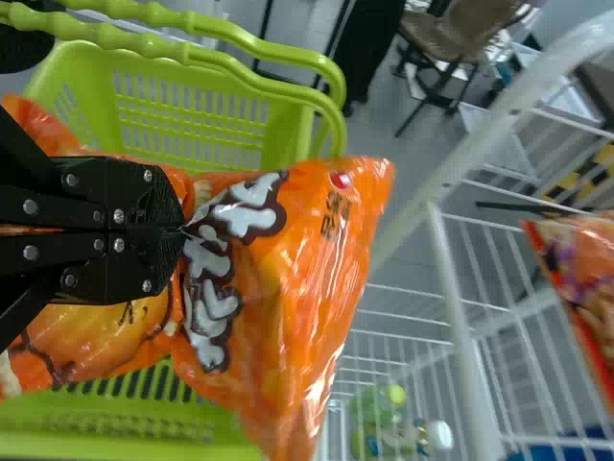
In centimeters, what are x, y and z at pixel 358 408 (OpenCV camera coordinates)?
(8.8, 33.7, 70.3)

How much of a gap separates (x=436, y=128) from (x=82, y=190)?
2253 mm

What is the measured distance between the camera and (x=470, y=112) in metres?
2.215

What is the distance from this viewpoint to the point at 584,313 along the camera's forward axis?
28.2 cm

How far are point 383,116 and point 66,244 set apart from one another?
2.112 m

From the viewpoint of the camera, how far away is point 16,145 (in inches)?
3.85

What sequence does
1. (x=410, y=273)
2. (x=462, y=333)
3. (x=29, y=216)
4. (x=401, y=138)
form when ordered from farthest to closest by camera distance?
(x=401, y=138), (x=410, y=273), (x=462, y=333), (x=29, y=216)

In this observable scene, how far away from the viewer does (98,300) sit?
12.5 centimetres

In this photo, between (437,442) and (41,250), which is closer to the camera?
(41,250)

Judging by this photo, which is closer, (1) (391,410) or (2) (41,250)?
(2) (41,250)

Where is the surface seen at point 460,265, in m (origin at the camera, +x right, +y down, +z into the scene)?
(0.652, 0.163, 1.645)

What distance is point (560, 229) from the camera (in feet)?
1.028

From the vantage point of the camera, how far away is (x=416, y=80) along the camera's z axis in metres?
2.363

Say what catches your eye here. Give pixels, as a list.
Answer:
- green basket [193, 82]
- orange snack bag [288, 279]

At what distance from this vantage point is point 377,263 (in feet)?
1.312

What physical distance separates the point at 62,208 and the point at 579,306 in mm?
336

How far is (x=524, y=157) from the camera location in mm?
2145

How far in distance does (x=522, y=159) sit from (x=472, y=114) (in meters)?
0.384
